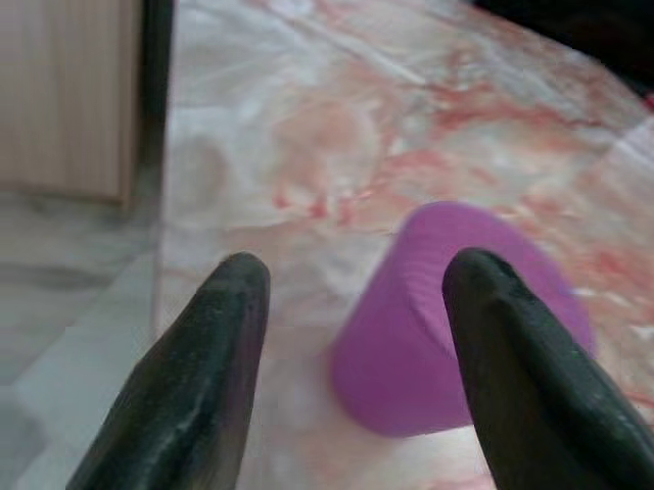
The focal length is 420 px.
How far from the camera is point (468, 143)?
0.374 metres

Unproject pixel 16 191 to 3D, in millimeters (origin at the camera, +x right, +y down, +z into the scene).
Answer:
(-701, -119, 930)

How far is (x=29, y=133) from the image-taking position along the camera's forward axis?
81.8cm

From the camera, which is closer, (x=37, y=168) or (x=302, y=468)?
(x=302, y=468)

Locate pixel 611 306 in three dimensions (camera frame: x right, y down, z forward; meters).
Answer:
(0.197, 0.044, 0.288)

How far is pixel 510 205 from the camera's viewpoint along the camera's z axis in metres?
0.328

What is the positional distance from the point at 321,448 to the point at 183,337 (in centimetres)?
11.9

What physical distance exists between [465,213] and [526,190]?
0.791 ft

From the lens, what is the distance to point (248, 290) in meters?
0.081

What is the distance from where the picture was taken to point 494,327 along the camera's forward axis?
7.6 cm

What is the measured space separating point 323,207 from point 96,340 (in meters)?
0.770

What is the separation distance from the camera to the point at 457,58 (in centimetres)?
51.9

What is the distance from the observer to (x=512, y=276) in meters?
0.086

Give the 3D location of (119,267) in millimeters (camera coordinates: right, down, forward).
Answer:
(-463, 53, 914)

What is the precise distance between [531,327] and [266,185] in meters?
0.198

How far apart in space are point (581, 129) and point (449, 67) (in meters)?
0.193

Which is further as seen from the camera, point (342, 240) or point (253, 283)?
point (342, 240)

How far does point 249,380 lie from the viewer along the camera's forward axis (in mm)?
79

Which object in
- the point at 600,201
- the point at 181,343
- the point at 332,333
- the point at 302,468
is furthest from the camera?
the point at 600,201

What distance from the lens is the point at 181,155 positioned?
0.240 metres

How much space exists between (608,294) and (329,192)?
0.215 meters

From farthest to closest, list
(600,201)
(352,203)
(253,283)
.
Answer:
(600,201) → (352,203) → (253,283)
